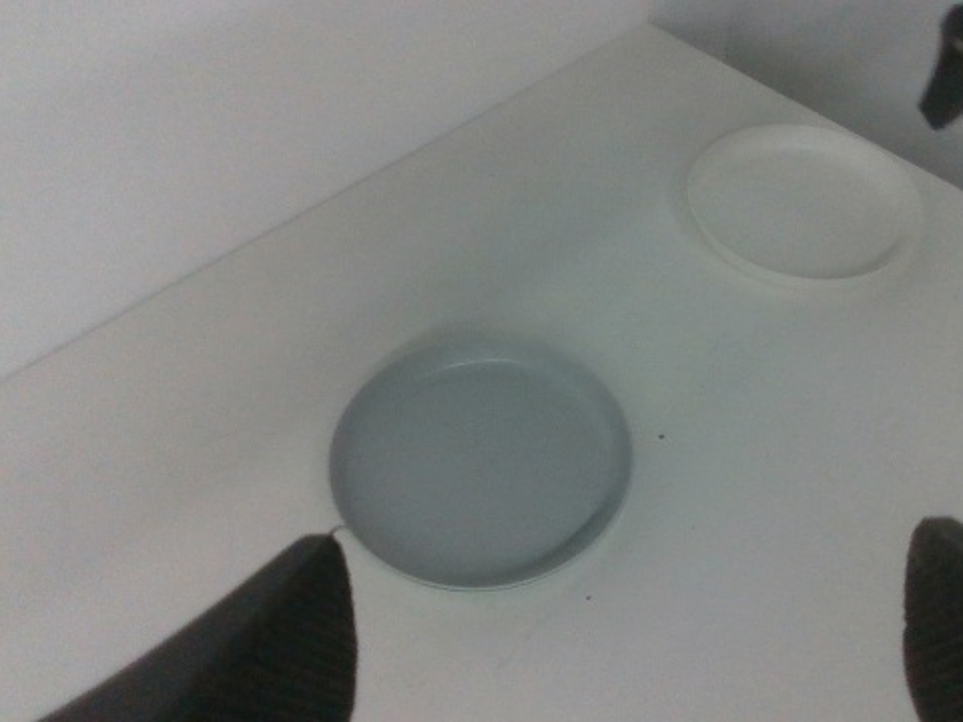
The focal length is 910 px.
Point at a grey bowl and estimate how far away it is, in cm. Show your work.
Location: (482, 460)
Edges: (382, 559), (577, 363)
Apparent size = √((577 - 382)² + (559 - 363)²) = 276 px
True size ≈ 18.5 cm
Distance from the camera = focal length · true size / apparent size = 910 · 18.5 / 276 = 61.0 cm
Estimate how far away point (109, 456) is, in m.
0.590
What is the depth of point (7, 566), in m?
0.536
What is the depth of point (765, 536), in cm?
55.6
